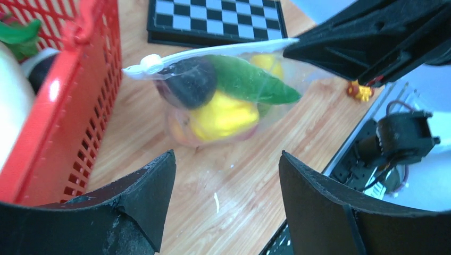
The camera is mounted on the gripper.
> In this picture, how far from the camera is the bag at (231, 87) (inches)? No need to be exact. Use a full sentence.
Seen from the camera, the bag lies at a depth of 10 inches.
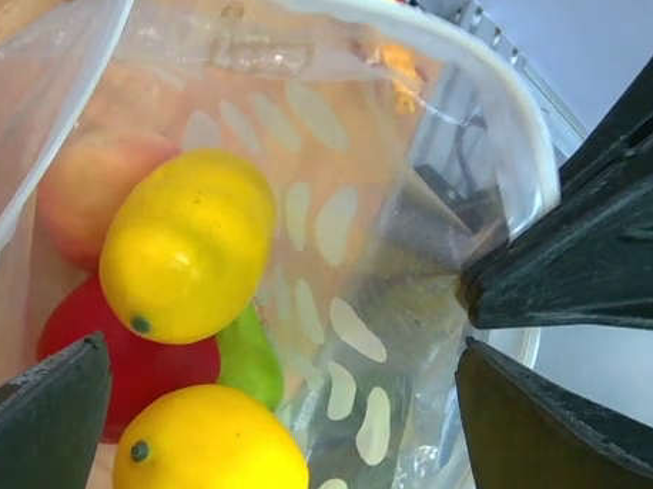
> In this picture, how far from the camera is the red fruit at (154, 369) (inches)? No need to be exact. Use a full sentence.
Seen from the camera, the red fruit at (154, 369) lies at a depth of 9 inches.
